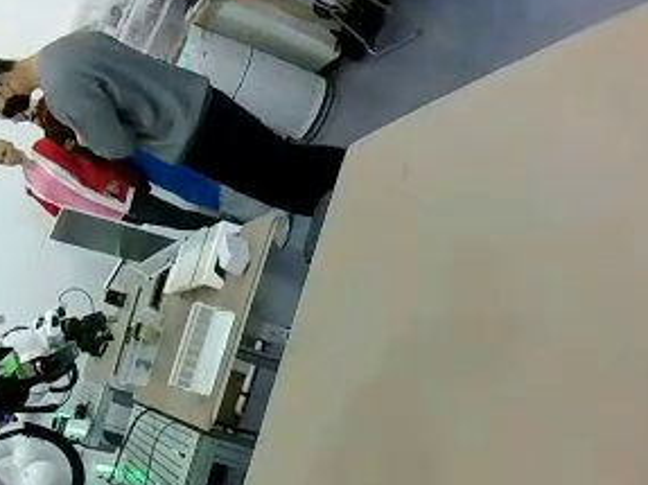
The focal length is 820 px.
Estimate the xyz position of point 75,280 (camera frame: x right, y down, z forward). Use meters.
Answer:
(-1.228, 0.174, 3.934)

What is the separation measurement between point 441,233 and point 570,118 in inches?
8.52

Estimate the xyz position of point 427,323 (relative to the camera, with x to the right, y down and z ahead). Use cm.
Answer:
(11.2, 8.6, 87.4)

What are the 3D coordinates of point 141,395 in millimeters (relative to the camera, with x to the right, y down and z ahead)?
(-575, 477, 2496)

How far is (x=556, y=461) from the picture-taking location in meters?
0.605

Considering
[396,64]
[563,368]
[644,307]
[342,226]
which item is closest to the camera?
[644,307]

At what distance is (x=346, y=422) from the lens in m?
0.951

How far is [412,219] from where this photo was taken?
1.002m

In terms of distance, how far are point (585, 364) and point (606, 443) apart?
0.076 metres

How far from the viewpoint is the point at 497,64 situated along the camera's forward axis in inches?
114.68

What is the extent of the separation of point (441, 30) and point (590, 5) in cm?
109.0

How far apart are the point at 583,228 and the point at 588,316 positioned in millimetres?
85

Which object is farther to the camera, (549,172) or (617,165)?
(549,172)

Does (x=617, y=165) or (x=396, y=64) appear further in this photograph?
(x=396, y=64)

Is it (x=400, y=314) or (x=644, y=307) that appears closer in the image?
(x=644, y=307)

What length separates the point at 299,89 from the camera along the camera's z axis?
4246 mm

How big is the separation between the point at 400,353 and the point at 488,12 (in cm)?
250.6

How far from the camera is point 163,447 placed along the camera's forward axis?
2.212 m

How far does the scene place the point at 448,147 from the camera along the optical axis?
0.992 meters

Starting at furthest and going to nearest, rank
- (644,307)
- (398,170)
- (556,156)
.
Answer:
(398,170) > (556,156) > (644,307)

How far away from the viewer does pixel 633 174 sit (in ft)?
2.133

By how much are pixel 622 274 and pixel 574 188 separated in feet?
0.411

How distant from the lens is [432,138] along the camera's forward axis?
103.4 cm
